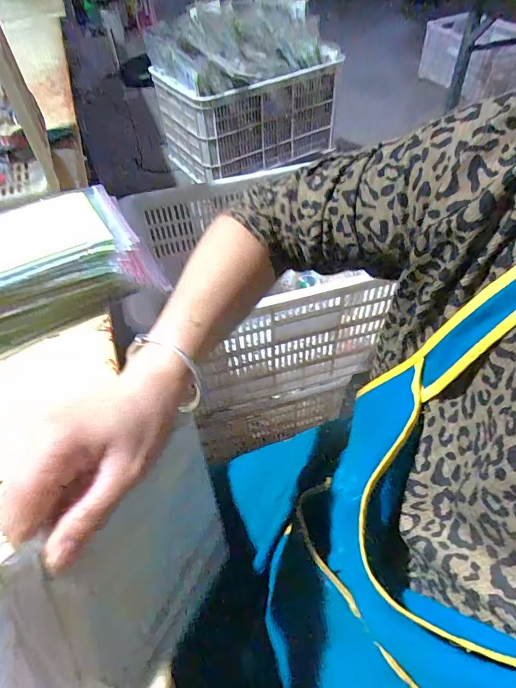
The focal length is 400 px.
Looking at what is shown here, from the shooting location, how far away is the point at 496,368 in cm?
22.8

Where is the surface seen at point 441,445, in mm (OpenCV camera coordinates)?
(123, 68, 271)

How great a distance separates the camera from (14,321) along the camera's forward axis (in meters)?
0.478

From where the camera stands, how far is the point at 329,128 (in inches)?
63.76

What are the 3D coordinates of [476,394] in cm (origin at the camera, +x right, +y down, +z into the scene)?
(13.3, 3.0, 24.5)

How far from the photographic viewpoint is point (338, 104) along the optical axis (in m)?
1.627

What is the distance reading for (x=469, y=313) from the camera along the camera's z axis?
0.792ft

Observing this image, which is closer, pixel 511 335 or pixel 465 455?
pixel 511 335

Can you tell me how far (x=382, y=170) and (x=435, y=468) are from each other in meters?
0.212

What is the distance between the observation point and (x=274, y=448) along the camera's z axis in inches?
23.48

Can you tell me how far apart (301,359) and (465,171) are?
0.595 metres

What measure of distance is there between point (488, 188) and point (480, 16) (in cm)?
256.6

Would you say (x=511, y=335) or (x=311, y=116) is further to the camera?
(x=311, y=116)

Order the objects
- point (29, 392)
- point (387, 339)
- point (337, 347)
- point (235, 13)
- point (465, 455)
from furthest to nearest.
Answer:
point (235, 13)
point (337, 347)
point (29, 392)
point (387, 339)
point (465, 455)

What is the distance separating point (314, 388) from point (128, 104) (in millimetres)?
1433

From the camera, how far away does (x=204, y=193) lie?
2.970 feet

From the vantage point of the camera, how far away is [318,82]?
57.53 inches

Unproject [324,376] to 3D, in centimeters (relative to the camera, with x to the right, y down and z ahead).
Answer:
(14.7, 7.2, 88.4)

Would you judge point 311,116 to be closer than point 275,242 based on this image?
No

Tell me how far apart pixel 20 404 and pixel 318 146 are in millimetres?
1578

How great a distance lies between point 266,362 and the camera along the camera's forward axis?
79.4cm

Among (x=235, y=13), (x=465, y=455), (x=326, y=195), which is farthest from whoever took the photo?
(x=235, y=13)

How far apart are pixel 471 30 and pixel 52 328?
2560 millimetres
